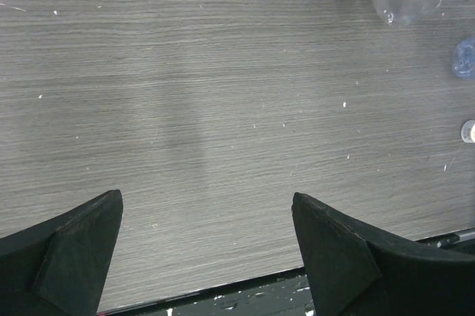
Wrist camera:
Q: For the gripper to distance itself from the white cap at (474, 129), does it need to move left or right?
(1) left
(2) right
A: 1
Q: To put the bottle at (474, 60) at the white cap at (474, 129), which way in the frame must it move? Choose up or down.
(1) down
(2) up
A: 1
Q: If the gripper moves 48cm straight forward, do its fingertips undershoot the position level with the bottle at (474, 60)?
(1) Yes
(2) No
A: 2
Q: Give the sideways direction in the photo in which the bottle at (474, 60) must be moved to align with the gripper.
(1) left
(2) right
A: 1
